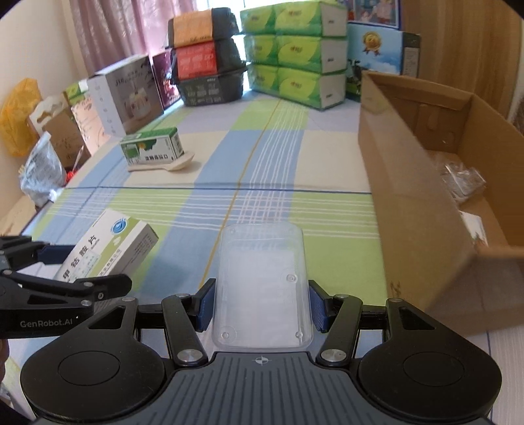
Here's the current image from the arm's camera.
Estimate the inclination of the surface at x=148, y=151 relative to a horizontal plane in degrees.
87
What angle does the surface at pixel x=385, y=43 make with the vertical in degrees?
3
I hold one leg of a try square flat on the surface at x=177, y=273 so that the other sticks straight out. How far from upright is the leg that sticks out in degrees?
0
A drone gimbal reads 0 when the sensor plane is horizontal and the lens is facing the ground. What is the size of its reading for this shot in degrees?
45
